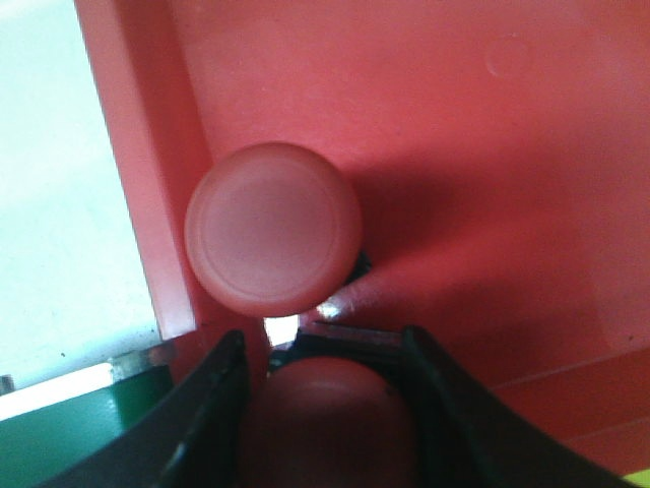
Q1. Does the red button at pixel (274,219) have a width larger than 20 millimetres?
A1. yes

